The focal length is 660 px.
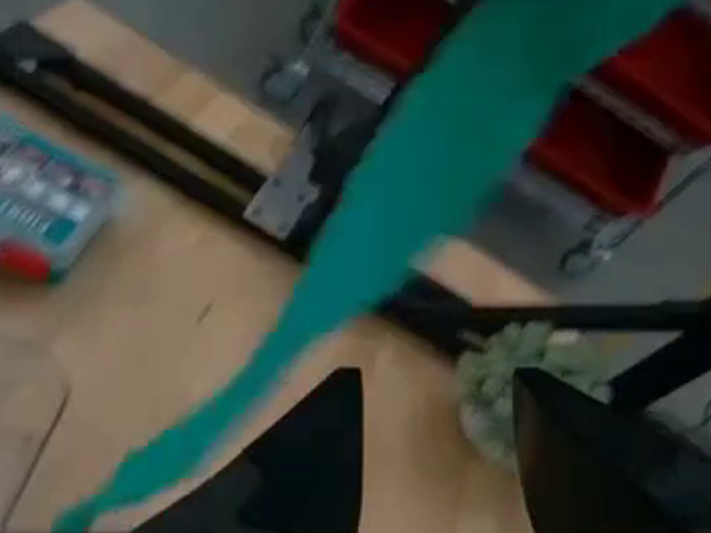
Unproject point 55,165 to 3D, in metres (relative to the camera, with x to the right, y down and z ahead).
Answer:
(-0.255, -0.086, 0.569)

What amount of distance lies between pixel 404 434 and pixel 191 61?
1.68 meters

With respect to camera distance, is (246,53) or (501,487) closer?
(501,487)

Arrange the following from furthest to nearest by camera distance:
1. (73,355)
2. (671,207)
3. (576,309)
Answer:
(671,207) → (576,309) → (73,355)

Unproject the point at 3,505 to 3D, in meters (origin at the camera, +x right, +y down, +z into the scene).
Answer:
(-0.239, 0.163, 0.448)

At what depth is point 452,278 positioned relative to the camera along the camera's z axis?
2.567ft

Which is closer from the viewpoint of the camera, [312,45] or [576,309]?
[576,309]

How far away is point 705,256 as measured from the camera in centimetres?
284.5

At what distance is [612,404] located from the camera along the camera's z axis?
0.68 meters

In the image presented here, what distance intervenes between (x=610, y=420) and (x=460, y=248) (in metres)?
0.75

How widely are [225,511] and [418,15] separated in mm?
2004

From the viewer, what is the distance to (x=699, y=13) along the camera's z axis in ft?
5.88

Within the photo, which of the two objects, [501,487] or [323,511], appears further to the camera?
[501,487]

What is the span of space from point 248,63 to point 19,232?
5.700 ft

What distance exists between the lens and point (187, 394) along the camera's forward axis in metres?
0.56

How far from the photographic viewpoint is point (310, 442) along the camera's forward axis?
75mm

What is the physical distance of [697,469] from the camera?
0.07 metres

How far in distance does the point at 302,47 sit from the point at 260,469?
240.5 cm

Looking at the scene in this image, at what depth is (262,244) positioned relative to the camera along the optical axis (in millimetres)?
689

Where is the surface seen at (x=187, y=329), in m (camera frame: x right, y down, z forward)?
(-0.149, 0.056, 0.591)

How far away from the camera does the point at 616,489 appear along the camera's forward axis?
67mm

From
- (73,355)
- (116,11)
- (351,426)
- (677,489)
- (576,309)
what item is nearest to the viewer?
(677,489)

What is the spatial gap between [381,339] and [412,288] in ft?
0.24
